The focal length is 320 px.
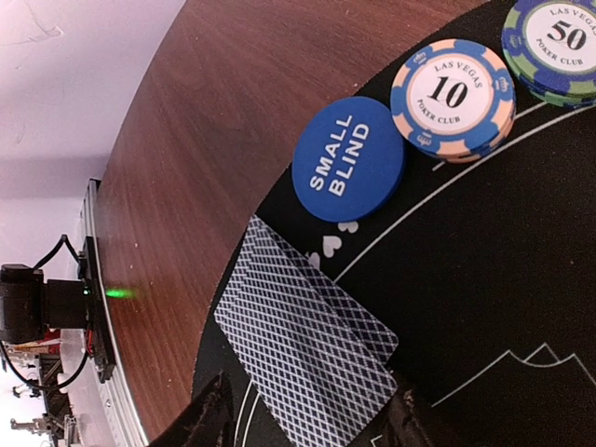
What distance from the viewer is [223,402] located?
0.271 ft

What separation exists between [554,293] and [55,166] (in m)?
0.577

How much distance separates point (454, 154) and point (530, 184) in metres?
0.024

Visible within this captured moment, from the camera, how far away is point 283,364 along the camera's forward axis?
4.61 inches

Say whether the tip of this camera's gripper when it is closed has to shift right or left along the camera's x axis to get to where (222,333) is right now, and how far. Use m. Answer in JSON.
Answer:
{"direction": "left", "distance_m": 0.043}

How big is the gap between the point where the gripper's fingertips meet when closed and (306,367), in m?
0.018

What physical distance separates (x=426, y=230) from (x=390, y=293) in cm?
2.3

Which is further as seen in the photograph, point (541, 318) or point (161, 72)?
point (161, 72)

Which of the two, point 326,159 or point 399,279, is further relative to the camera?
point 326,159

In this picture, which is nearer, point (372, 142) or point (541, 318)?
point (541, 318)

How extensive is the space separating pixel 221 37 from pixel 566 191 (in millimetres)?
235

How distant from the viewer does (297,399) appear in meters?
0.109

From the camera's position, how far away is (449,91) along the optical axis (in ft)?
0.269

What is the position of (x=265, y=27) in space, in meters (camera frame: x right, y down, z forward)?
(-0.023, -0.120, 0.170)

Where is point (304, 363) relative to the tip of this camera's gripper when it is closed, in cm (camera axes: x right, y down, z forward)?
(-0.1, -0.1, 1.9)

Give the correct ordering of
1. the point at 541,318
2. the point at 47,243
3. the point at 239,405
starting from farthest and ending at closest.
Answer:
the point at 47,243 > the point at 239,405 > the point at 541,318

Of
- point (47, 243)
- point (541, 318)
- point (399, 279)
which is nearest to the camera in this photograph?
point (541, 318)

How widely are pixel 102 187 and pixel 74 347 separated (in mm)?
343

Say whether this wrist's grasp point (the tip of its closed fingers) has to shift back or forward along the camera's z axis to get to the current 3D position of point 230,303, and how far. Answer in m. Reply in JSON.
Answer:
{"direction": "forward", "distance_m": 0.054}

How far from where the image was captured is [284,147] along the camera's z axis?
143 mm

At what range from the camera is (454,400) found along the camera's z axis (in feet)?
0.256

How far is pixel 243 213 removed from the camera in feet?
0.513

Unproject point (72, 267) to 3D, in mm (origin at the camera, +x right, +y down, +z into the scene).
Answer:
(-428, 87, 476)

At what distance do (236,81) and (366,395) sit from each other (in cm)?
18.0

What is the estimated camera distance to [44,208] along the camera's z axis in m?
0.424

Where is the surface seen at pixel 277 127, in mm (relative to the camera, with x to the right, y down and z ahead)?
(-12, -45, 148)

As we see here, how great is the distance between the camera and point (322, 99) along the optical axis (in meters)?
0.132
